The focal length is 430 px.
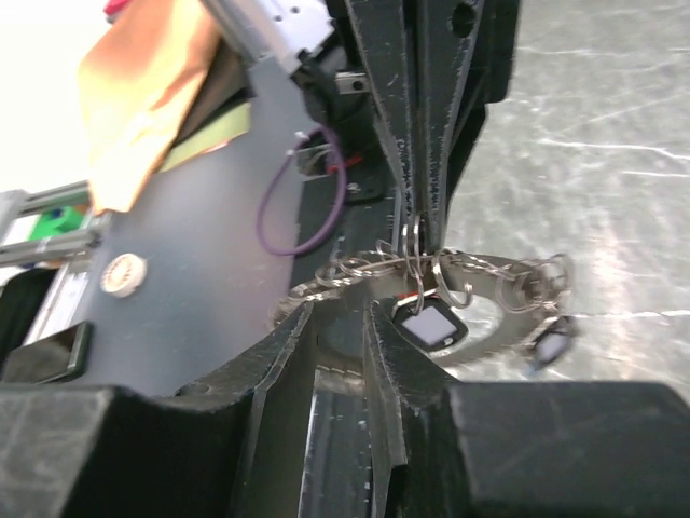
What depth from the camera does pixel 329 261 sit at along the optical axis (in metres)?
0.477

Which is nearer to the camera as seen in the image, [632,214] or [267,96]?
[632,214]

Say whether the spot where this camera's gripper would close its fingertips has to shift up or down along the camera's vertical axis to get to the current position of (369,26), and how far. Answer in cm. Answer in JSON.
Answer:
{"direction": "up", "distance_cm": 9.3}

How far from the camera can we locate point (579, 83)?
18.14 inches

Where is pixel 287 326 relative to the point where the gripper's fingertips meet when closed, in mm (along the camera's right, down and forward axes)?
(-13, 1, -33)

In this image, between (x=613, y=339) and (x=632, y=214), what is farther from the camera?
(x=632, y=214)

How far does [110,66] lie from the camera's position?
31.89 inches

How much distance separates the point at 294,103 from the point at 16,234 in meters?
0.616

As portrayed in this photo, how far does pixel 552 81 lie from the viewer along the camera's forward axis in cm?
47.8

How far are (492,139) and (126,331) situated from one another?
0.520 metres

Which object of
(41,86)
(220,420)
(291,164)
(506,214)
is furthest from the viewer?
(41,86)

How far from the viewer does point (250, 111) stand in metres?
0.690

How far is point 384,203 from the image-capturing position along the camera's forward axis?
487mm

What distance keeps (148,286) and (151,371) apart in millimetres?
132

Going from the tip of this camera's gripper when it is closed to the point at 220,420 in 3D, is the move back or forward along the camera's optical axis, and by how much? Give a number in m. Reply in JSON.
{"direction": "back", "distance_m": 0.095}

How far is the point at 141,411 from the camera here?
0.041 metres

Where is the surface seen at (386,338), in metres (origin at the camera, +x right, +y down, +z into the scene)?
(0.008, 0.020, 0.106)

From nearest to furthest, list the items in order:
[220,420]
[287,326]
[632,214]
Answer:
[220,420] < [287,326] < [632,214]

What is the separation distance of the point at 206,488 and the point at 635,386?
5.3cm

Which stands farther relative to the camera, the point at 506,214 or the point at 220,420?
the point at 506,214

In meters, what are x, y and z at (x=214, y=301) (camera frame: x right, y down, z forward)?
(-0.171, 0.055, 0.522)

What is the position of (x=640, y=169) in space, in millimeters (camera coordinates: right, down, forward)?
(266, -80, 388)

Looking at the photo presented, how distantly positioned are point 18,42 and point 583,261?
1.326 metres

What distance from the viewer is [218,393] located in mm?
71

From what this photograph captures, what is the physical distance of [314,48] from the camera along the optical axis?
0.415 metres

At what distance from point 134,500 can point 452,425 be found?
3.2 centimetres

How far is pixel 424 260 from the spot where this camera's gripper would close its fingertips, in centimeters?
3.6
